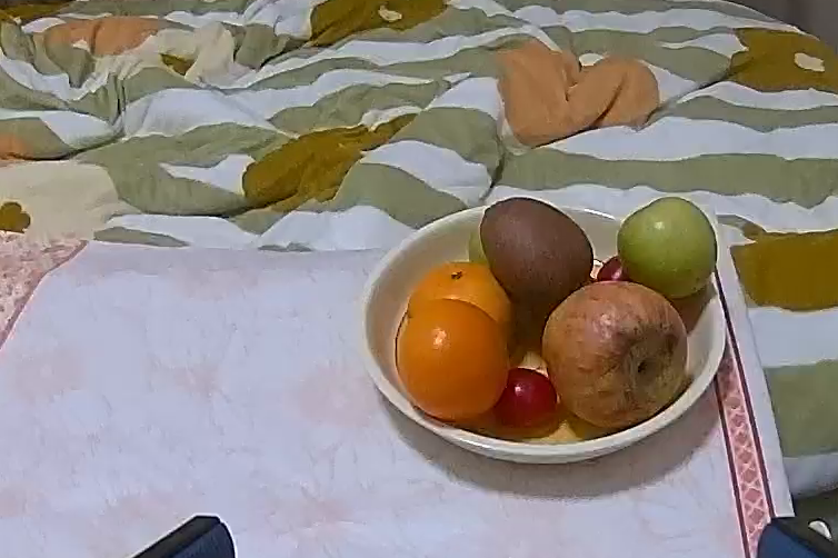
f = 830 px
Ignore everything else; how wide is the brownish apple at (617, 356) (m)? Around 0.070 m, I'd say.
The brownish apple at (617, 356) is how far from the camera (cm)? It's 38.1 cm away.
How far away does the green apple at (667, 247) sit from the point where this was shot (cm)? I'd say 43.7 cm.
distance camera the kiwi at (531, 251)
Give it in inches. That's 16.9 in.
